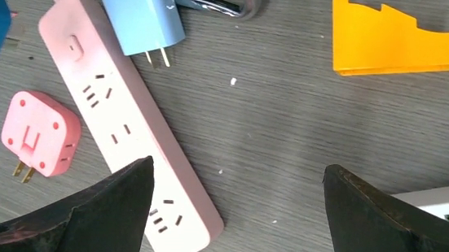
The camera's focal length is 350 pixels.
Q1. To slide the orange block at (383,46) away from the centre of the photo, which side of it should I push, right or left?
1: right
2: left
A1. 2

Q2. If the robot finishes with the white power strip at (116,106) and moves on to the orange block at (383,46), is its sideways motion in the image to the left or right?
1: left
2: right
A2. 2

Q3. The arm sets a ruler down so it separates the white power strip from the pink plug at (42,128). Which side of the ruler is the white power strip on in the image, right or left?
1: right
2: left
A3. 1

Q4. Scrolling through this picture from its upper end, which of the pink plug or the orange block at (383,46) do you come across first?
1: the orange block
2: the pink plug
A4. 1

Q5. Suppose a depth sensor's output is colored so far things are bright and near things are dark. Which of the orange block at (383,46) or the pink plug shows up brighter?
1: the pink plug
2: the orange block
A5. 1

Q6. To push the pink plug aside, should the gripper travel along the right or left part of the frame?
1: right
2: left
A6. 2

